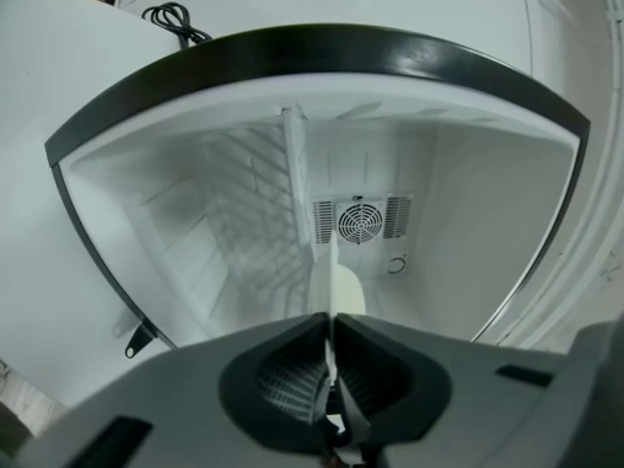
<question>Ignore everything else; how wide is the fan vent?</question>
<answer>About 78 millimeters</answer>
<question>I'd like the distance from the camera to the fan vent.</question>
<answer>About 321 millimeters</answer>
